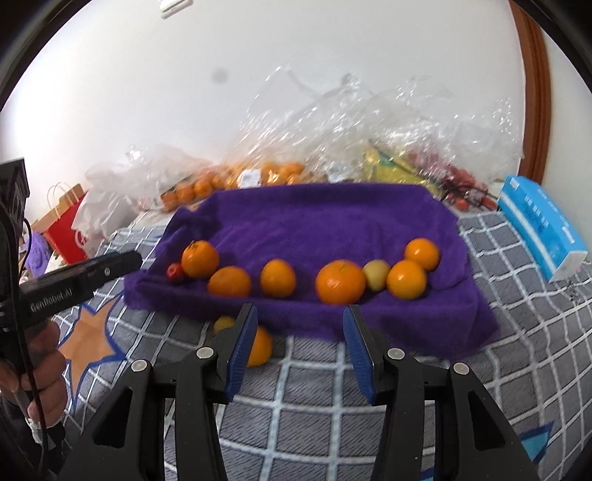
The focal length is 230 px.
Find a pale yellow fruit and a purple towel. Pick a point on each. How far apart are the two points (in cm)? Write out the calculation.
Pale yellow fruit: at (376, 274), depth ~ 18.9 cm
Purple towel: at (318, 218), depth ~ 30.2 cm
Offset in the image plane ~ 7.6 cm
Depth offset = 30.2 - 18.9 = 11.3 cm
Distance = sqrt(offset in the image plane**2 + depth offset**2) = sqrt(7.6**2 + 11.3**2) = 13.6 cm
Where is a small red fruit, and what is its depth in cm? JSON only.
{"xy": [175, 272], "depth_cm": 23.1}
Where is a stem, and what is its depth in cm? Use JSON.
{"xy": [194, 244], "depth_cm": 23.6}
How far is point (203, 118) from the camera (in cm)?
41.0
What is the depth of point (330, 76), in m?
0.33
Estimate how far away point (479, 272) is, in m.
0.19
